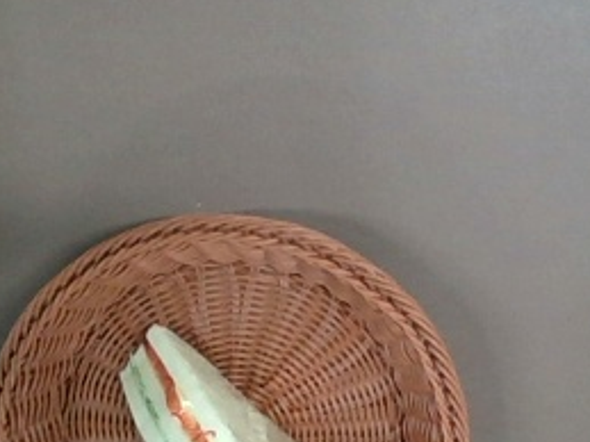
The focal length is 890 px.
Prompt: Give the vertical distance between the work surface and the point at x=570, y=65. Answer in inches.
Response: 0.0

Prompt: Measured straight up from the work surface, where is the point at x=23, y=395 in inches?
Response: 1.7

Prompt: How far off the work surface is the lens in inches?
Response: 21.6

